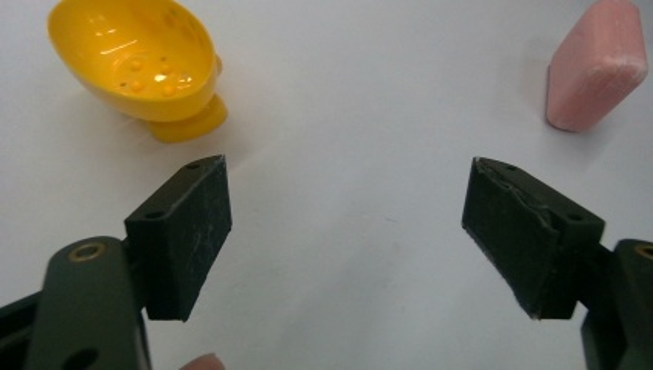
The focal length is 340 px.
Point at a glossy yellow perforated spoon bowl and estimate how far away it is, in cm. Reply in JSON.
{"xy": [133, 43], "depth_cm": 22.6}
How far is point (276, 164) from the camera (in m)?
0.210
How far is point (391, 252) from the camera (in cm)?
18.0
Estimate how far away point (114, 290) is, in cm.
6.0
